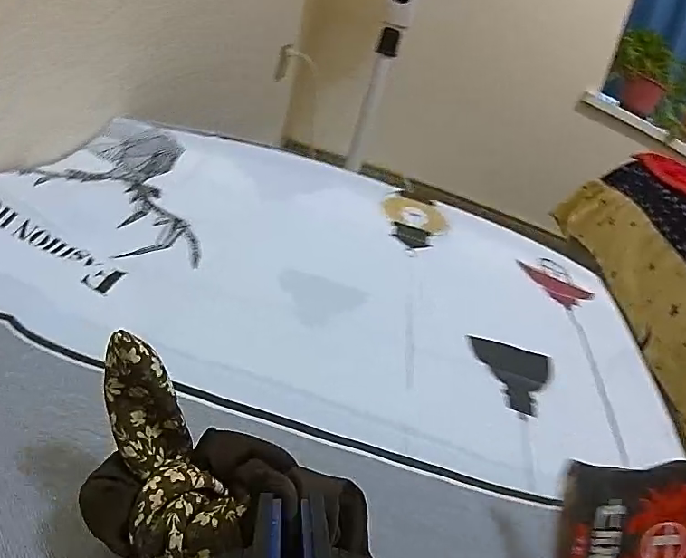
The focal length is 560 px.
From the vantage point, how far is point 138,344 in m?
0.140

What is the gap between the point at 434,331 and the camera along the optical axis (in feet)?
1.091

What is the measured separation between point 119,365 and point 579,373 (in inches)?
11.63

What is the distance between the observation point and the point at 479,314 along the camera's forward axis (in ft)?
1.206

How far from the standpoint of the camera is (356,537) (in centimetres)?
11.8

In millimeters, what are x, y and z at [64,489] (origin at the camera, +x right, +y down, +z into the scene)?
(-96, 71, 166)

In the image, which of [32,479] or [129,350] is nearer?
[129,350]

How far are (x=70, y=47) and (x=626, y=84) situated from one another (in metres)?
1.743

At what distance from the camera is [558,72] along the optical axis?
1363 mm

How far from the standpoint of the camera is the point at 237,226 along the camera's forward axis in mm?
381

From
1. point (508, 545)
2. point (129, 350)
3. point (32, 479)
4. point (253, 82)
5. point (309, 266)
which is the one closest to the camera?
point (129, 350)

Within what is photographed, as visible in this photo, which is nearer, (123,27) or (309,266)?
(309,266)

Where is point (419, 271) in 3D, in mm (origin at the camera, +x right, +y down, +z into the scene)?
(55, -6, 398)

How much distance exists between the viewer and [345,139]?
1.504 meters

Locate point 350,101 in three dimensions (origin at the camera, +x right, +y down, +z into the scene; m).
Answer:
(0.027, -0.481, 1.454)

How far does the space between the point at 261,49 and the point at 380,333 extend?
2.671 feet

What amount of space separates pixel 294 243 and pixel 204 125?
19.32 inches

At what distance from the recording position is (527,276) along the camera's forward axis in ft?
1.457

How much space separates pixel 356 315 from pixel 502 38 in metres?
1.276

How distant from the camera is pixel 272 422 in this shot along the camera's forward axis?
0.750 feet

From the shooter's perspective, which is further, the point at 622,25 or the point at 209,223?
the point at 622,25

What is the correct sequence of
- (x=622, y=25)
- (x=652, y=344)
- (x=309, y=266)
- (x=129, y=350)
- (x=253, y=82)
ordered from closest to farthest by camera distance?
(x=129, y=350) < (x=309, y=266) < (x=652, y=344) < (x=253, y=82) < (x=622, y=25)

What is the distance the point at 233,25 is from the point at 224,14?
0.061m
